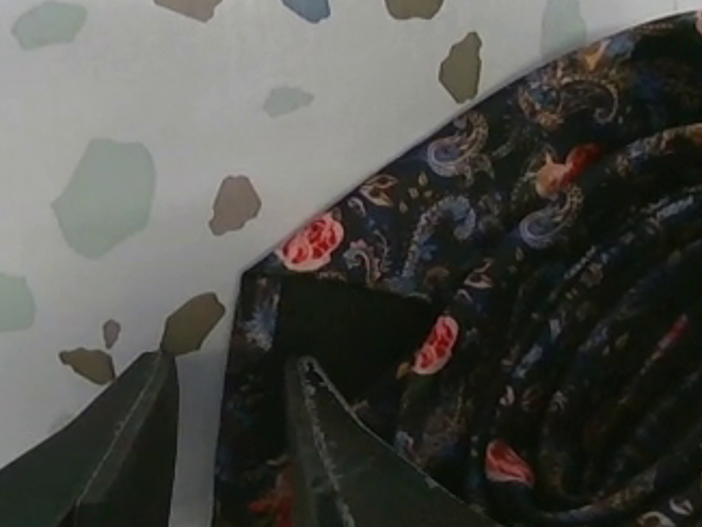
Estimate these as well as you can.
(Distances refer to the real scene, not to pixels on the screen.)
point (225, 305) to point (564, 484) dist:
6.5 centimetres
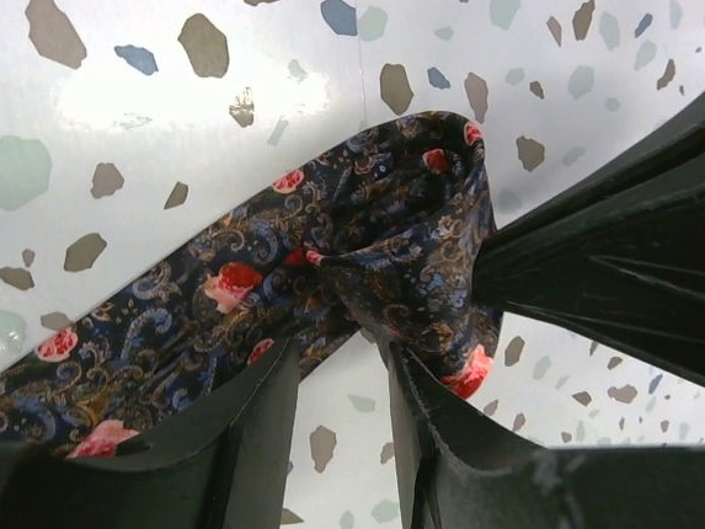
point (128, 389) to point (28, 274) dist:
4.5 centimetres
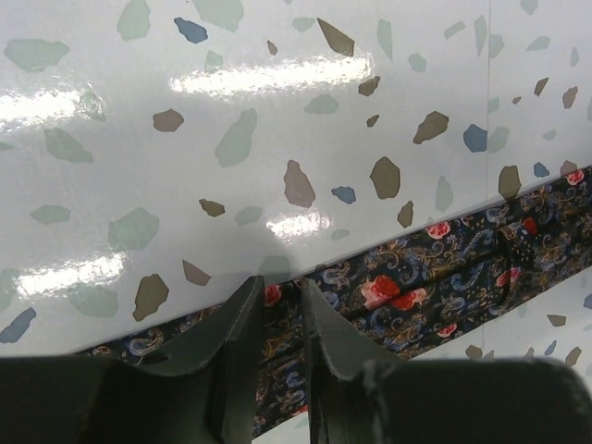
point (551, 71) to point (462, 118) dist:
5.4 centimetres
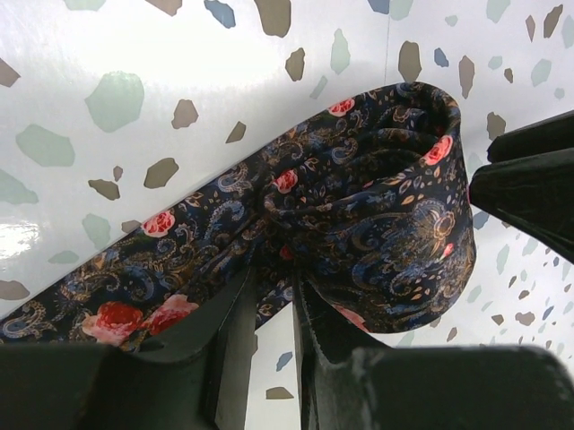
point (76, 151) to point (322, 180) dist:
9.0 centimetres
